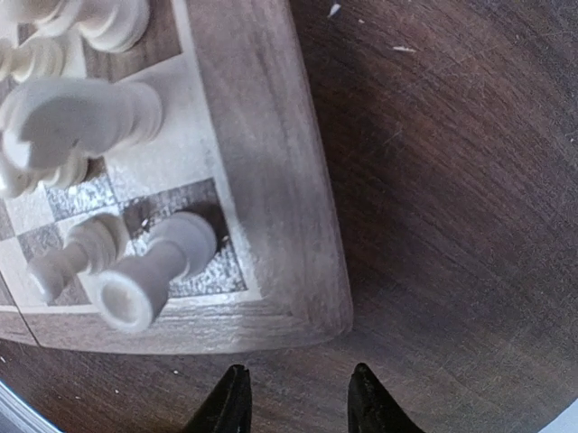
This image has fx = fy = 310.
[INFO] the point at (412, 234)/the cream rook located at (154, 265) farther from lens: the point at (412, 234)
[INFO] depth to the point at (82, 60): 6.2 centimetres
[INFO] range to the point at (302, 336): 8.2 centimetres
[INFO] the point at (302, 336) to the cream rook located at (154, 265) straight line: 4.8 centimetres
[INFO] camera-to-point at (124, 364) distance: 13.2 centimetres
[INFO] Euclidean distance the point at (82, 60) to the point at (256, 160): 5.8 centimetres
